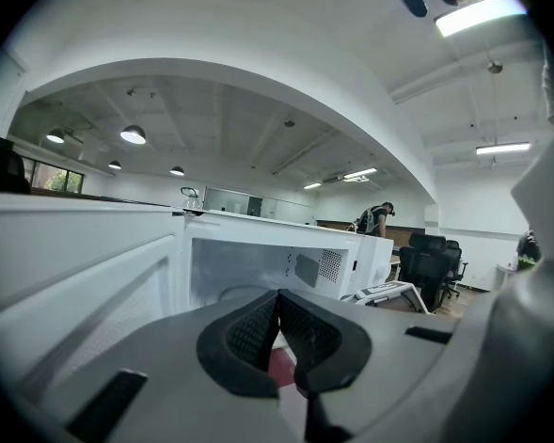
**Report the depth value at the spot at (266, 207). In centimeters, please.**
555.8

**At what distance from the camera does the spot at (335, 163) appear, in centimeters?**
421.6

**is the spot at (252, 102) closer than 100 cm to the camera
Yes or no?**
no

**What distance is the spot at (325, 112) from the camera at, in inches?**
45.1

